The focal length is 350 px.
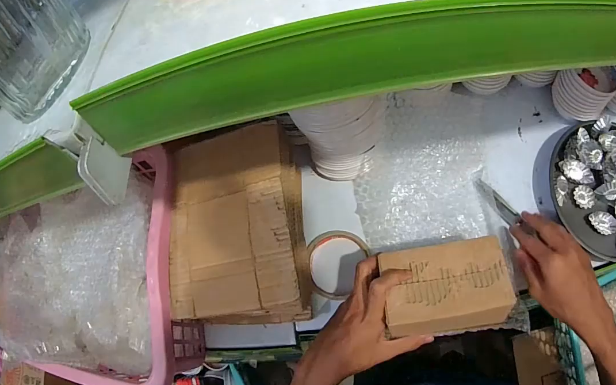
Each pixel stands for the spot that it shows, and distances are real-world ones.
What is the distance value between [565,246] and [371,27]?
1.140 feet

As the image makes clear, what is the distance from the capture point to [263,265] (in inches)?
13.29

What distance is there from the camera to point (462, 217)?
1.369 ft

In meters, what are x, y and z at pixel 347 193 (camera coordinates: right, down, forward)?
(0.055, 0.001, 0.486)

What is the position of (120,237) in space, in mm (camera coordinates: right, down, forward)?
(-227, 56, 375)

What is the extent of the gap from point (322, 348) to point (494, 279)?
7.60 inches

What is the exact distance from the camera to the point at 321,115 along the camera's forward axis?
387 millimetres

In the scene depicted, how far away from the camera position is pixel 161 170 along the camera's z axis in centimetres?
40.9

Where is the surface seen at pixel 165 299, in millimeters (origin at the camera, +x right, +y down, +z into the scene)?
(-160, 115, 351)

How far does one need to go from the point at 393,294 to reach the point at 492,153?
259 millimetres

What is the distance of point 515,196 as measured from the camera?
41.1cm

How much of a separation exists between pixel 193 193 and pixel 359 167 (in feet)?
0.69

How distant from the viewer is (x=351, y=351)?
336 mm

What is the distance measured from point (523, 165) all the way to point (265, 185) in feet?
1.14

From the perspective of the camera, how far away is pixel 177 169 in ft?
1.42

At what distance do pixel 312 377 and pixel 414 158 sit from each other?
28.7 cm

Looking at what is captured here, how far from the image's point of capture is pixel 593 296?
0.909 feet

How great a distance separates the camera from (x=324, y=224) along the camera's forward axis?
1.542 feet
